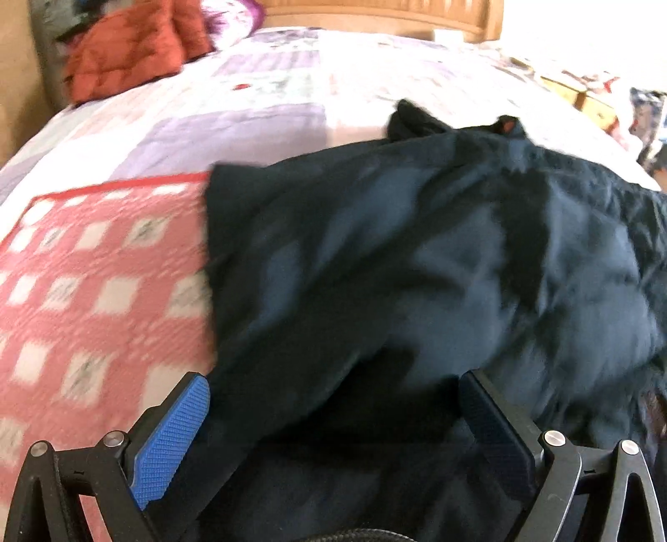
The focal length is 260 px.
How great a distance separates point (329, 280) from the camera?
0.133 m

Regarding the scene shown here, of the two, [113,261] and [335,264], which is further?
[113,261]

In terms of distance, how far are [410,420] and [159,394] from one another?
0.483 feet

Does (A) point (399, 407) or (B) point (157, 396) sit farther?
(B) point (157, 396)

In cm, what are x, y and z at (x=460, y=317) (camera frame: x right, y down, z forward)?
(6.0, 2.1, 11.2)

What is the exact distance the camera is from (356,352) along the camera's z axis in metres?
0.105

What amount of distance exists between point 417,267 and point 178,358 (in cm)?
15.3

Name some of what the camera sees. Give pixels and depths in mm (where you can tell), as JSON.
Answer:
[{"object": "patchwork quilt", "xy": [259, 121], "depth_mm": 334}, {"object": "large dark navy jacket", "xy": [417, 267], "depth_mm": 121}, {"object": "red checked blanket", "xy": [91, 271]}]

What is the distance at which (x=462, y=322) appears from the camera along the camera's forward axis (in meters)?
0.111

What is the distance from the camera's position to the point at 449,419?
0.300 feet

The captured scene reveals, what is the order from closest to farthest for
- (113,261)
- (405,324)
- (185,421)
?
(185,421) < (405,324) < (113,261)

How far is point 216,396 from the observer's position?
0.105 meters

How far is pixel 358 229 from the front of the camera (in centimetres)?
13.9

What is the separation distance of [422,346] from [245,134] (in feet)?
1.103

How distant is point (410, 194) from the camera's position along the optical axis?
5.80 inches

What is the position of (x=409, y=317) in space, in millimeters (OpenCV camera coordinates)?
(34, 19, 109)

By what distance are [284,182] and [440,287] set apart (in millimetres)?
120

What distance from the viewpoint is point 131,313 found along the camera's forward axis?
16.2cm
